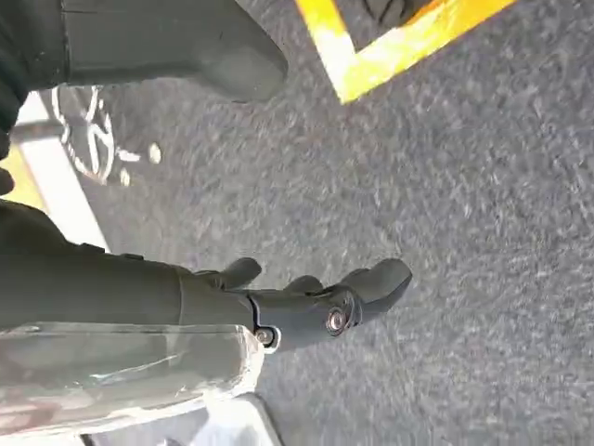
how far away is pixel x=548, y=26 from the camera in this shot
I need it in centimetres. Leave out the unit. 47.9
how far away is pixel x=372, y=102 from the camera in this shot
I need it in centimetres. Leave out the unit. 65.4
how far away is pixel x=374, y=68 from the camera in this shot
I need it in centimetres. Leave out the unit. 63.3
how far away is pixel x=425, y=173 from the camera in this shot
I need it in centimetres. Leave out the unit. 63.6
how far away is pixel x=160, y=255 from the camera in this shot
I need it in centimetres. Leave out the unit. 126.1
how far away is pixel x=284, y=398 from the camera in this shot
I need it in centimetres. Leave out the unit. 108.6
